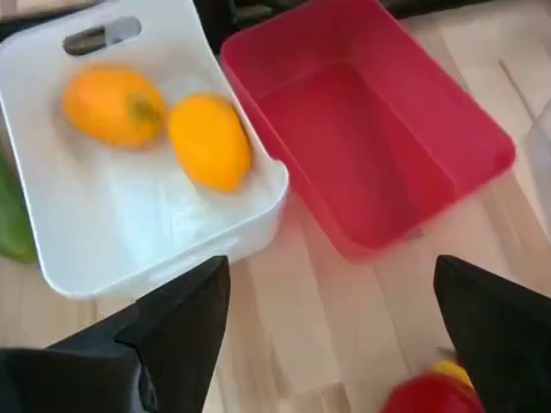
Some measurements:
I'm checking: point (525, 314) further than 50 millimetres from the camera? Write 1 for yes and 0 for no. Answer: 1
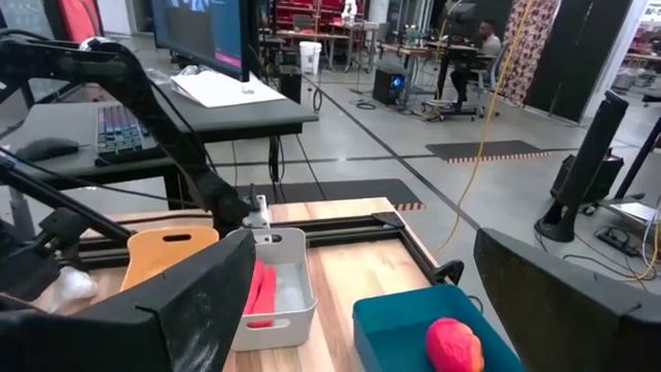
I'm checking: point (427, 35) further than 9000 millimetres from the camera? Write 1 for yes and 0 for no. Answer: 0
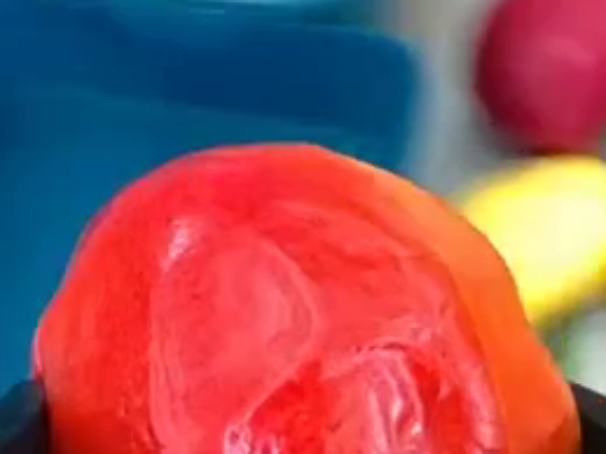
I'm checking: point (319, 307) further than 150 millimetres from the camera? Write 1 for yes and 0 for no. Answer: 0
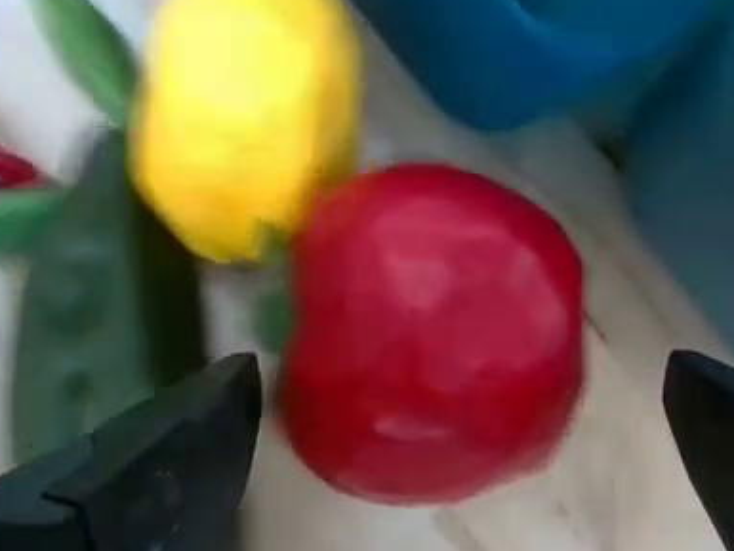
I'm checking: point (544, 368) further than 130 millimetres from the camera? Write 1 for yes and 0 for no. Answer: 0
